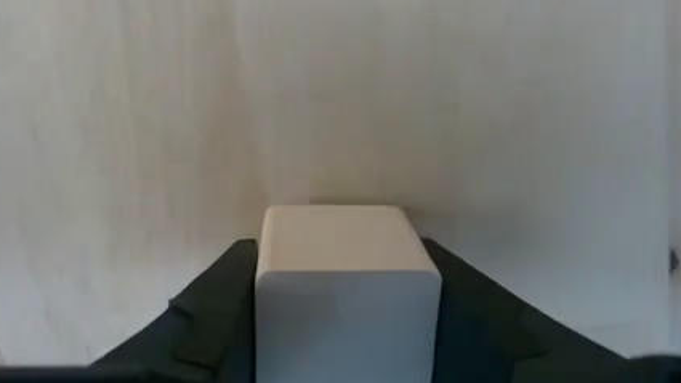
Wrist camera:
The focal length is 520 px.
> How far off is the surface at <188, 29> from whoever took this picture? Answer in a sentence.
It's about 10.2 centimetres away.
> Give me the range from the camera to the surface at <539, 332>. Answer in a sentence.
I'd say 7.2 centimetres.
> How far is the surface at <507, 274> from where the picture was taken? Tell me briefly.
Maybe 12.3 centimetres.
